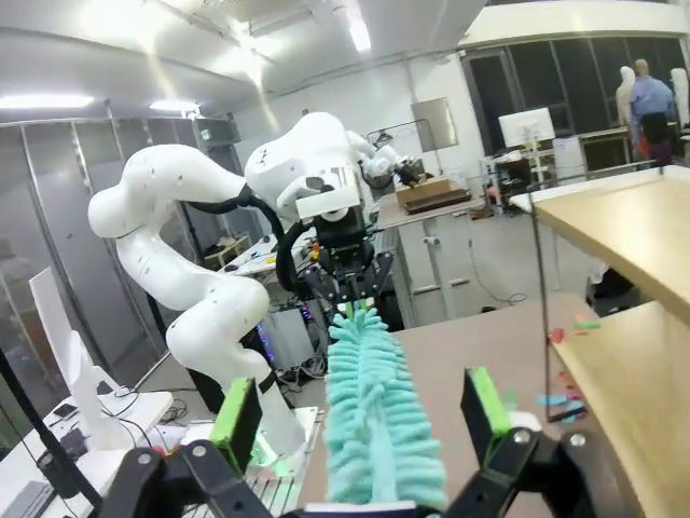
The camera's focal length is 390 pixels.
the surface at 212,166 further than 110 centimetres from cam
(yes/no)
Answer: No
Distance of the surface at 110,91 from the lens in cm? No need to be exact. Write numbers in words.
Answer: Three hundred seven centimetres
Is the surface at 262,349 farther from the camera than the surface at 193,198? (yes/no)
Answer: Yes
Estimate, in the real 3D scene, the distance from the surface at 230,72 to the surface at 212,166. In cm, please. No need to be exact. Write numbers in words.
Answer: Four hundred twelve centimetres
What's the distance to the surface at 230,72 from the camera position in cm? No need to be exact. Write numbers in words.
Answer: Four hundred three centimetres
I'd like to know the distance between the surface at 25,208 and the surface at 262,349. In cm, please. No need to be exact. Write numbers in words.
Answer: Two hundred twenty-three centimetres
